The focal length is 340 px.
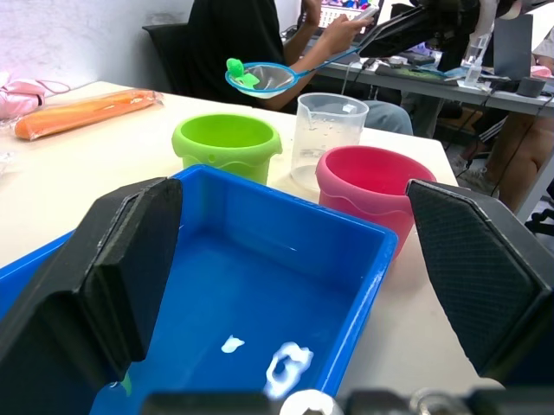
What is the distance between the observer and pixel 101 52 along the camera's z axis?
81.1 centimetres

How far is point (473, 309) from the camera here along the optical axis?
70 mm

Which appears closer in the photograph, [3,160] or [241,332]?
[241,332]

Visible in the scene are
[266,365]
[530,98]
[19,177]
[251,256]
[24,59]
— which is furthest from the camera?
[530,98]

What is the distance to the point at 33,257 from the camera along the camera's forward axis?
0.681ft

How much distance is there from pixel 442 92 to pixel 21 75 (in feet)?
3.681

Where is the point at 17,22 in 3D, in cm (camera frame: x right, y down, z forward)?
(-48.6, -34.9, 62.7)

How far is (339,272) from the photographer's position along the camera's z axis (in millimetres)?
288

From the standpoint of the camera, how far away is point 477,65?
1076 millimetres

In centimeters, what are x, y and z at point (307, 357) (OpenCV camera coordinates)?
(2.0, 10.3, 23.5)

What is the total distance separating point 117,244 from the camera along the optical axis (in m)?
0.061

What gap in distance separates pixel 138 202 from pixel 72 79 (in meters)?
0.863

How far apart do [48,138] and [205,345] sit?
0.485 metres

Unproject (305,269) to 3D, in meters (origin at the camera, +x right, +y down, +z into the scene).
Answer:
(0.025, 0.054, 0.304)

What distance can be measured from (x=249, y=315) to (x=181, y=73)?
2.762 ft

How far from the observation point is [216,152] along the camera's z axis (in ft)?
1.123

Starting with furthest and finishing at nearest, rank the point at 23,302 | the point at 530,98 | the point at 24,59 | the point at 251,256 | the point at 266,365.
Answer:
the point at 530,98 → the point at 24,59 → the point at 251,256 → the point at 266,365 → the point at 23,302

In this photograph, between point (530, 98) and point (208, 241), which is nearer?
point (208, 241)

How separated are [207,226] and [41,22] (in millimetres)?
647

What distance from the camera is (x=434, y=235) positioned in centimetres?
8.5

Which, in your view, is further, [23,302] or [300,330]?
[300,330]

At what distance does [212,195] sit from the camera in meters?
0.329

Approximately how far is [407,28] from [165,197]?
1.129 feet
